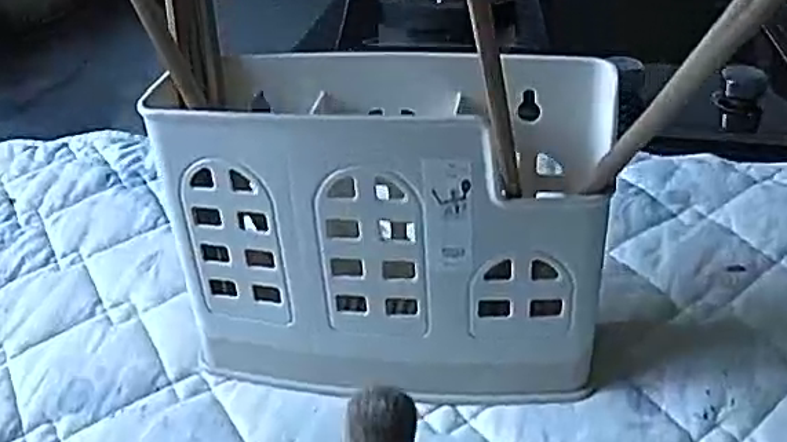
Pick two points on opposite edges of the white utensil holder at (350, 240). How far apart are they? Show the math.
True size ≈ 18.6 cm
Edge pixels: (171, 219), (604, 230)
Size in the image = √((604 - 171)² + (230 - 219)²) = 433 px
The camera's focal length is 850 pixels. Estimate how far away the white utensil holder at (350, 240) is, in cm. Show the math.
Depth = focal length × true size / size in the image = 850 × 18.6 / 433 = 36.5 cm
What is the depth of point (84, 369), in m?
0.426
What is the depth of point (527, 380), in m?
0.381
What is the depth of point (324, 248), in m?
0.355
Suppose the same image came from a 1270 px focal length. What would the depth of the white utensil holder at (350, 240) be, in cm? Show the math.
Depth = focal length × true size / size in the image = 1270 × 18.6 / 433 = 54.6 cm
